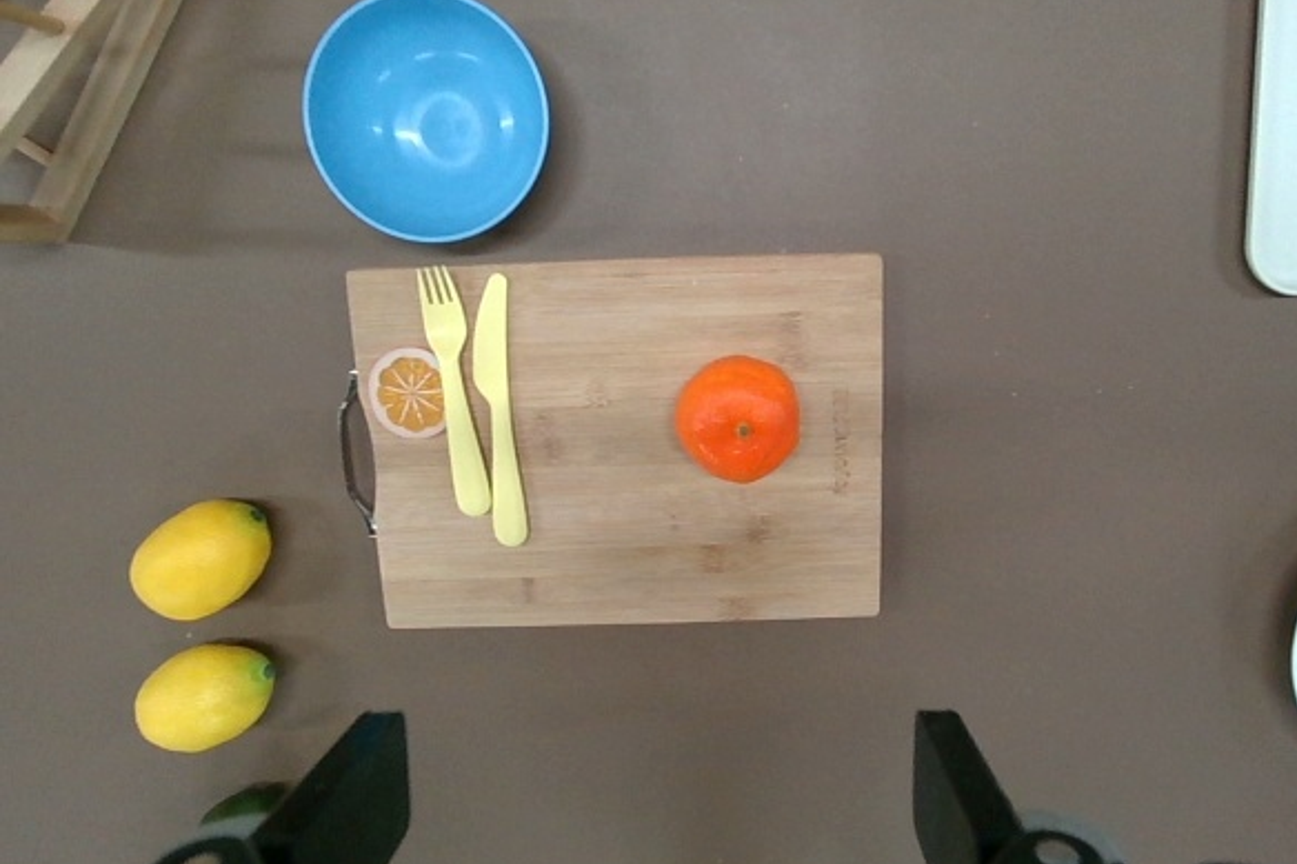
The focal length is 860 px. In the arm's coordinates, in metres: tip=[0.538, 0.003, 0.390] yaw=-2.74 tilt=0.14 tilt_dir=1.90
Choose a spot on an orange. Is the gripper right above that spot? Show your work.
Orange: at (738, 412)
Where the gripper would land: (706, 375)
Gap right in the image ≈ 0.019 m
Gap up in the image ≈ -0.018 m
Image right, in the arm's axes = (cos(yaw), sin(yaw)) = (cos(-2.74), sin(-2.74)) = (-0.920, -0.391)
Image up, in the arm's axes = (-sin(yaw), cos(yaw)) = (0.391, -0.920)
Move = gap right × image right + gap up × image up = 0.019 × (-0.920, -0.391) + (-0.018) × (0.391, -0.920) = (-0.025, 0.009) m
Target = tip + move = (0.538, 0.003) + (-0.025, 0.009) = (0.513, 0.012) m
Distance to move = √((-0.025)² + 0.009²) = 0.027 m
Lined up (within 0.02 m)? 0.027 ≥ 0.02, so no
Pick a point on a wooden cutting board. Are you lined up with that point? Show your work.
Wooden cutting board: at (638, 538)
Where the gripper would land: (706, 375)
Gap right in the image ≈ -0.047 m
Gap up in the image ≈ -0.115 m
Image right, in the arm's axes = (cos(yaw), sin(yaw)) = (cos(-2.74), sin(-2.74)) = (-0.920, -0.391)
Image up, in the arm's axes = (-sin(yaw), cos(yaw)) = (0.391, -0.920)
Move = gap right × image right + gap up × image up = -0.047 × (-0.920, -0.391) + (-0.115) × (0.391, -0.920) = (-0.002, 0.124) m
Target = tip + move = (0.538, 0.003) + (-0.002, 0.124) = (0.536, 0.127) m
Distance to move = √((-0.002)² + 0.124²) = 0.124 m
Lined up (within 0.02 m)? 0.124 ≥ 0.02, so no
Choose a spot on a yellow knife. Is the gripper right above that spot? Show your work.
Yellow knife: at (491, 327)
Where the gripper would land: (706, 375)
Gap right in the image ≈ -0.132 m
Gap up in the image ≈ 0.025 m
Image right, in the arm's axes = (cos(yaw), sin(yaw)) = (cos(-2.74), sin(-2.74)) = (-0.920, -0.391)
Image up, in the arm's axes = (-sin(yaw), cos(yaw)) = (0.391, -0.920)
Move = gap right × image right + gap up × image up = -0.132 × (-0.920, -0.391) + 0.025 × (0.391, -0.920) = (0.131, 0.029) m
Target = tip + move = (0.538, 0.003) + (0.131, 0.029) = (0.669, 0.032) m
Distance to move = √(0.131² + 0.029²) = 0.134 m
Lined up (within 0.02 m)? 0.134 ≥ 0.02, so no
